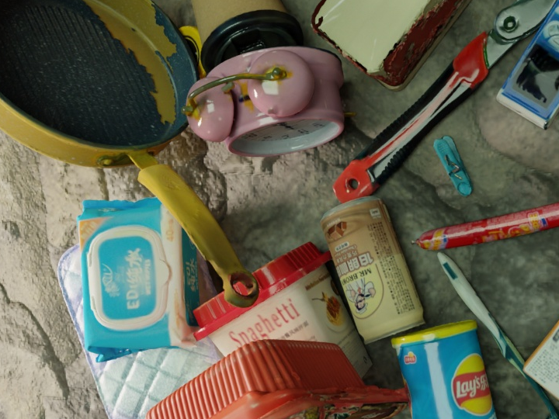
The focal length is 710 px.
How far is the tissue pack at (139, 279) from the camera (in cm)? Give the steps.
Edges: (139, 200), (139, 351)
True size ~ 12.9 cm
Apparent size = 351 - 200 = 151 px
Depth = focal length * true size / apparent size = 710 * 12.9 / 151 = 60.7 cm
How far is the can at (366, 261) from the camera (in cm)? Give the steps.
Edges: (347, 201), (396, 334)
True size ~ 12.0 cm
Apparent size = sqrt((396 - 347)**2 + (334 - 201)**2) = 142 px
Depth = focal length * true size / apparent size = 710 * 12.0 / 142 = 60.0 cm
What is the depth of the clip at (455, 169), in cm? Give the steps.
Edges: (440, 138), (469, 195)
True size ~ 5.3 cm
Apparent size = sqrt((469 - 440)**2 + (195 - 138)**2) = 64 px
Depth = focal length * true size / apparent size = 710 * 5.3 / 64 = 58.8 cm
